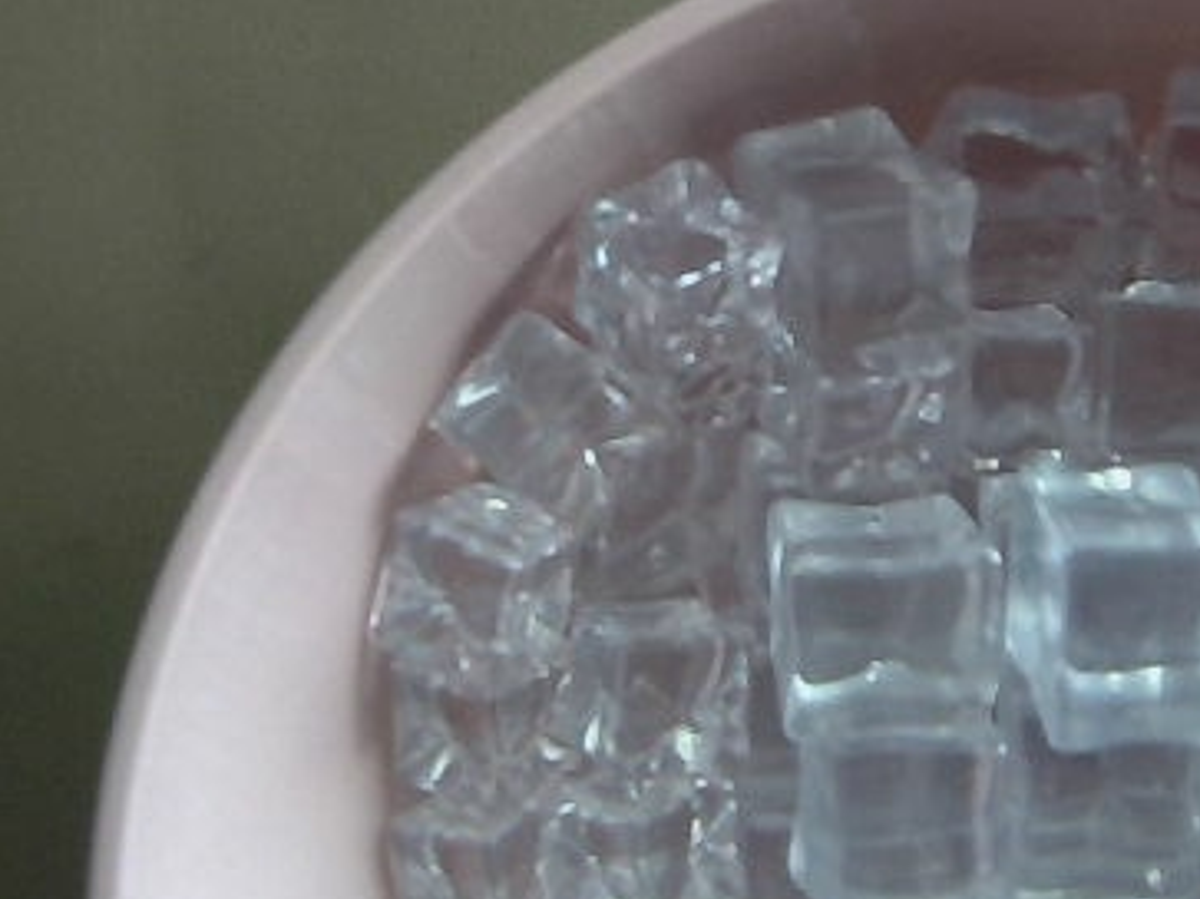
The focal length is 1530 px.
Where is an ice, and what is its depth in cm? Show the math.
Pixel: (1125, 580)
Edges: (1130, 470), (1130, 742)
Size in pixels = 742 - 470 = 272 px
Real size: about 3.1 cm
Depth = focal length * real size / size in pixels = 1530 * 3.1 / 272 = 17.4 cm
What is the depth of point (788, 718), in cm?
18.0
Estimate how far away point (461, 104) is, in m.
0.236
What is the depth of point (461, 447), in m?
0.185
